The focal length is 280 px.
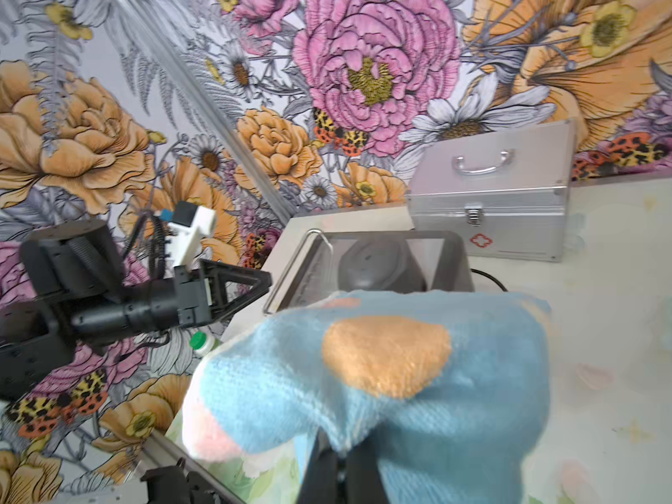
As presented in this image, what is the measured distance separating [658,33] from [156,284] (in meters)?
0.754

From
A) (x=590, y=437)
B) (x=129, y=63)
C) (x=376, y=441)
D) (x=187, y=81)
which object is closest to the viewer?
(x=376, y=441)

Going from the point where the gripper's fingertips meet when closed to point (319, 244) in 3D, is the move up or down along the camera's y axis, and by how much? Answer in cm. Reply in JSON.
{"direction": "up", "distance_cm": 6.4}

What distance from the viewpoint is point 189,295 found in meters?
0.298

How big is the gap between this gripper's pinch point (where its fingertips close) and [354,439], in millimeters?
31

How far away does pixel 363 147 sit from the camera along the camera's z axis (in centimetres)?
74.2

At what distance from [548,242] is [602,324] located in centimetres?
13.9

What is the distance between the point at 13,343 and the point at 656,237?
0.833 m

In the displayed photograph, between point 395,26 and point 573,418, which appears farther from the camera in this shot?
point 395,26

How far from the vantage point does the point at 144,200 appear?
72.4cm

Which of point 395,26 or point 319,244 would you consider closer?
point 319,244

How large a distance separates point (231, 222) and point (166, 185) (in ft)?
0.668

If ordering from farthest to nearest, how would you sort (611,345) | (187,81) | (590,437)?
(187,81), (611,345), (590,437)

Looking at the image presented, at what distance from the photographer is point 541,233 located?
471 millimetres

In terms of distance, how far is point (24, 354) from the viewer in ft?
0.871

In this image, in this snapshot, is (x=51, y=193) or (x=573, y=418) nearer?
(x=573, y=418)

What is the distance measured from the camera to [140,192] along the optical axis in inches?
28.27

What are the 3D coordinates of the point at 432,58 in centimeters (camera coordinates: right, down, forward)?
(18.5, -34.2, 54.8)

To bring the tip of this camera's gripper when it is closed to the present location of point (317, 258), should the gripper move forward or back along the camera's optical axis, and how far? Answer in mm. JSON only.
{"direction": "forward", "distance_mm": 302}

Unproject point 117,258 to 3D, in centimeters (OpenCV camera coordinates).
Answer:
(-23.7, 0.8, 31.0)

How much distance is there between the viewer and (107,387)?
62.9 centimetres

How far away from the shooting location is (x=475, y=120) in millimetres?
597

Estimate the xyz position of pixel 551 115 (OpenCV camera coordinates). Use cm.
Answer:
(41.0, -24.1, 53.9)

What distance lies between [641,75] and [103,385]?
1151 millimetres

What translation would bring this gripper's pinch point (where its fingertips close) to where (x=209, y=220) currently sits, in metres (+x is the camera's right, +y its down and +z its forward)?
(-0.159, -0.090, 0.263)

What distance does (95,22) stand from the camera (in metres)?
0.647

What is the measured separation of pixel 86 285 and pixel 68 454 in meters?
0.553
